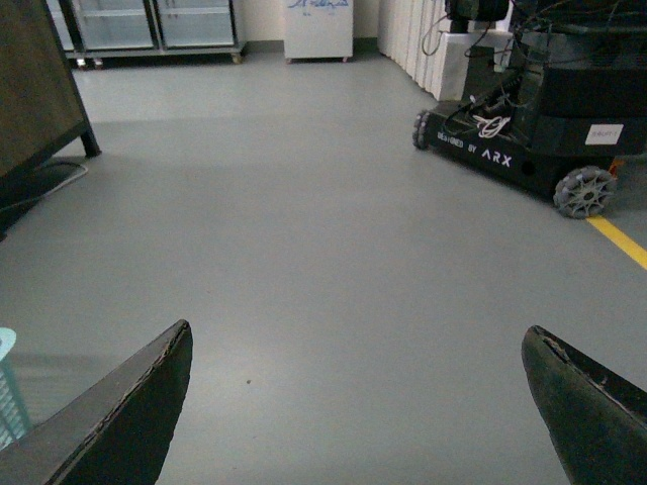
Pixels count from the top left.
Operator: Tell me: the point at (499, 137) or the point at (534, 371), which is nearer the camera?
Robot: The point at (534, 371) is nearer the lens.
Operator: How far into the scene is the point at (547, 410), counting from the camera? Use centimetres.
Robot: Around 9.0 cm.
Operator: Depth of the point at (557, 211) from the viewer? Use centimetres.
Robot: It's roughly 127.0 cm from the lens.
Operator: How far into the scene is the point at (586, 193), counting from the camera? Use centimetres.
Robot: It's 114.6 cm away.
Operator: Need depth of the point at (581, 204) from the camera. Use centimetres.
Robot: Around 116.5 cm.
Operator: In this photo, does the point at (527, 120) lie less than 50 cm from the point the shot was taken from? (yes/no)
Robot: No
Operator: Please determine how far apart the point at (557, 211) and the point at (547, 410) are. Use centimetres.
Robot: They're about 137.6 cm apart.
